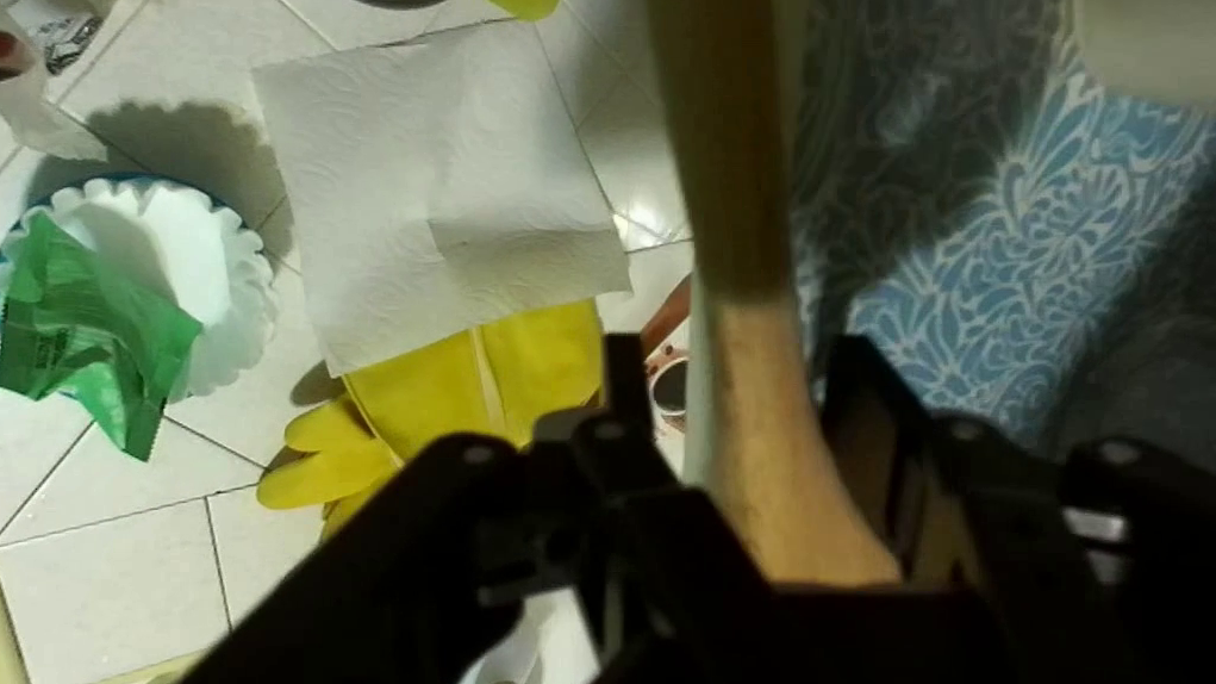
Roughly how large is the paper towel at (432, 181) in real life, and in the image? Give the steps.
Physical size ≈ 17.7 cm
Edges: (294, 223), (577, 139)
Apparent size = √((577 - 294)² + (223 - 139)²) = 295 px
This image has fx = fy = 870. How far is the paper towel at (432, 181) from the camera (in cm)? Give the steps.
Distance = focal length × physical size / apparent size = 870 × 17.7 / 295 = 52.2 cm
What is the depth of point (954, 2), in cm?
16.2
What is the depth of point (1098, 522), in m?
0.12
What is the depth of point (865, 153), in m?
0.17
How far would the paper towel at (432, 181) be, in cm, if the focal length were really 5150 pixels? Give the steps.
Distance = focal length × physical size / apparent size = 5150 × 17.7 / 295 = 309.0 cm
